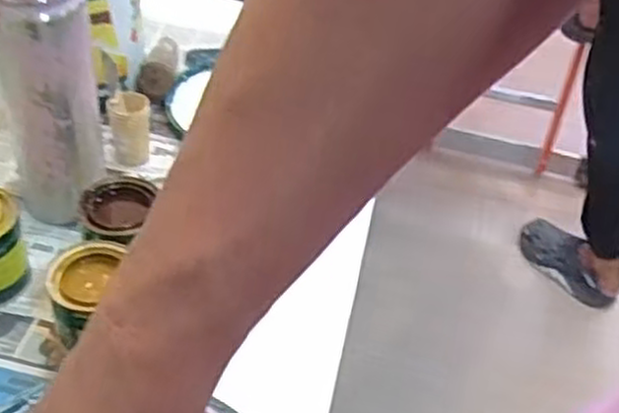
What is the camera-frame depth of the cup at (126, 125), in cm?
79.5
